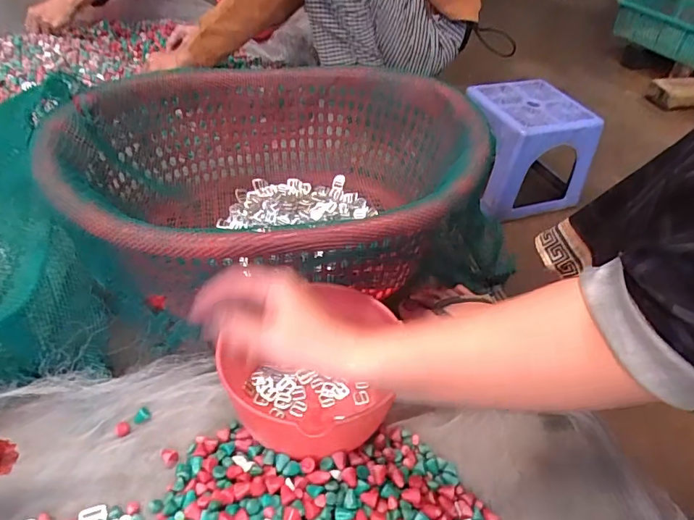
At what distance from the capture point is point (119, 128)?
0.632m

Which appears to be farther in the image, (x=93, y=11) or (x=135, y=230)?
(x=93, y=11)

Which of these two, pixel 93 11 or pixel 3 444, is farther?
pixel 93 11

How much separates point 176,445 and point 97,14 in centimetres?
114.4

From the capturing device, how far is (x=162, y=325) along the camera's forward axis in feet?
1.792

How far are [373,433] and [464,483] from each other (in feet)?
0.343

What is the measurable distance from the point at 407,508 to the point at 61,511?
1.065 ft

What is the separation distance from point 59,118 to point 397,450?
0.529 metres

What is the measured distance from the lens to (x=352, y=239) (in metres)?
0.468

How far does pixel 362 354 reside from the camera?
327 mm

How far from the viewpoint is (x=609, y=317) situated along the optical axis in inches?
11.70

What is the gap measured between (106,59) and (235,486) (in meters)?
0.967

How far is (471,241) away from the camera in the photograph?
2.096 feet

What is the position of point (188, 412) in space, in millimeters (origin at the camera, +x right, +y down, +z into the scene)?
(-175, 169, 511)

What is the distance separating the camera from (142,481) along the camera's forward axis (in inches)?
17.87

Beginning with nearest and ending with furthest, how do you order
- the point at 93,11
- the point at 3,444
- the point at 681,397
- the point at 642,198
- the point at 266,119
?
1. the point at 681,397
2. the point at 642,198
3. the point at 3,444
4. the point at 266,119
5. the point at 93,11

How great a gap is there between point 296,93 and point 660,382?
24.64 inches

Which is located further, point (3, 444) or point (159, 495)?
point (159, 495)

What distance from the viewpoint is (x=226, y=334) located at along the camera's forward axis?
339 mm

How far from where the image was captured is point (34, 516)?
0.428 m

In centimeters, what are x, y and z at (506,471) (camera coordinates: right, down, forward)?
(16.6, 22.0, 48.1)

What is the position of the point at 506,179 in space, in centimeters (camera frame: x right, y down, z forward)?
(32.8, -16.5, 95.0)

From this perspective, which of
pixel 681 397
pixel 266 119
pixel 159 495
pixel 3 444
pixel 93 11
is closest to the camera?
pixel 681 397
